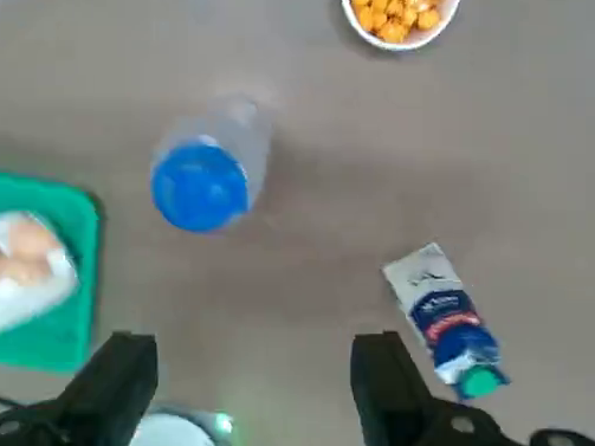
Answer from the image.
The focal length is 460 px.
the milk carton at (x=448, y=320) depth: 43 cm
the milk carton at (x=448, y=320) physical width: 6 cm
